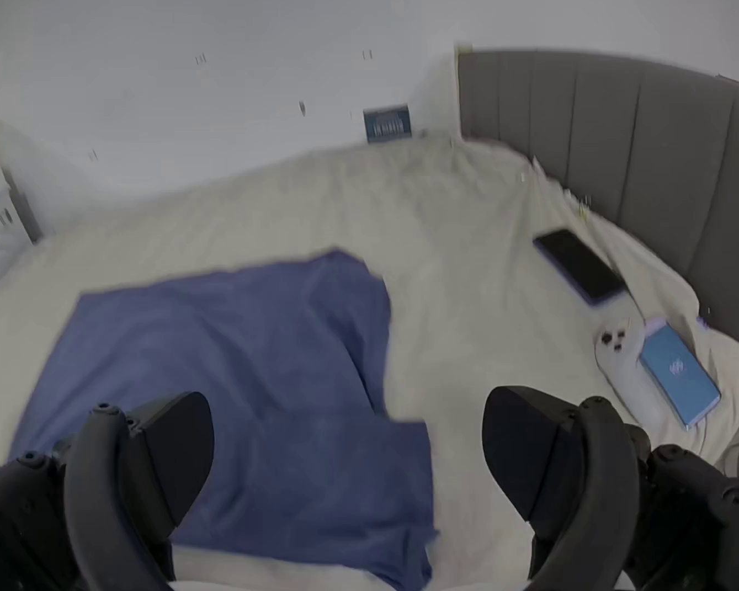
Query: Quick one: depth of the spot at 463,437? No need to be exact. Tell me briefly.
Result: In camera coordinates, the spot at 463,437 has a depth of 29 cm.
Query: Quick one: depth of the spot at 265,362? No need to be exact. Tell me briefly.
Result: In camera coordinates, the spot at 265,362 has a depth of 37 cm.
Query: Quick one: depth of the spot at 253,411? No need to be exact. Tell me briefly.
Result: In camera coordinates, the spot at 253,411 has a depth of 33 cm.
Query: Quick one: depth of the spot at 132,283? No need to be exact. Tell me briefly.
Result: In camera coordinates, the spot at 132,283 has a depth of 54 cm.
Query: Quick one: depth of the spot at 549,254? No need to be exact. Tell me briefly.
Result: In camera coordinates, the spot at 549,254 has a depth of 44 cm.
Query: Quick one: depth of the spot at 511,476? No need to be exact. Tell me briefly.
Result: In camera coordinates, the spot at 511,476 has a depth of 8 cm.
